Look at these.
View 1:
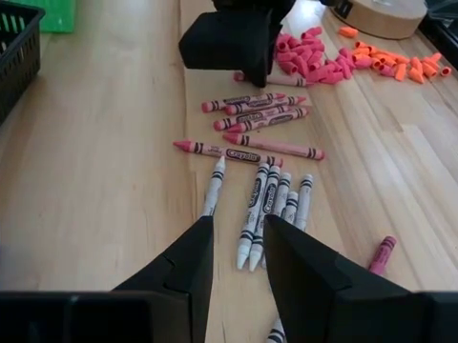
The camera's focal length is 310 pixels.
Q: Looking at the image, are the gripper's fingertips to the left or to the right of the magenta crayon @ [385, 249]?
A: Left.
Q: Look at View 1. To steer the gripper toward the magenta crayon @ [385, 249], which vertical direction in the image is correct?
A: Down.
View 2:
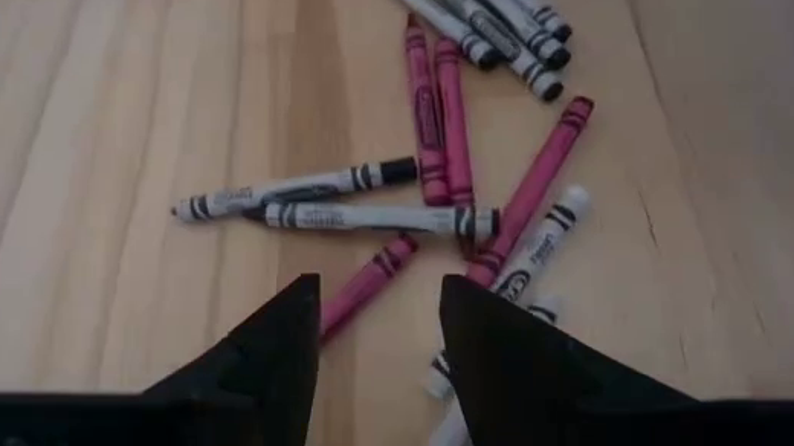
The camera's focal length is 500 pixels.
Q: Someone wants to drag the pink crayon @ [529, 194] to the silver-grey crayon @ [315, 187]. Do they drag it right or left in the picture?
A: Left.
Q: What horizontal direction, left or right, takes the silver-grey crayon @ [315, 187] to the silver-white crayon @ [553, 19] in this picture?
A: Right.
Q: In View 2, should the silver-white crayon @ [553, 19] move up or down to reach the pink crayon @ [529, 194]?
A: Down.
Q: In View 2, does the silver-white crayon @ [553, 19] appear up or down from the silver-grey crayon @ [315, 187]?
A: Up.
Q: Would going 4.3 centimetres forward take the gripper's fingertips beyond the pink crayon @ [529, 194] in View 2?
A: No.
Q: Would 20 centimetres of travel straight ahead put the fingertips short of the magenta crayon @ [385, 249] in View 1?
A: No.
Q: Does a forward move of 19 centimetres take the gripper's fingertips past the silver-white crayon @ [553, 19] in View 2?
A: Yes.
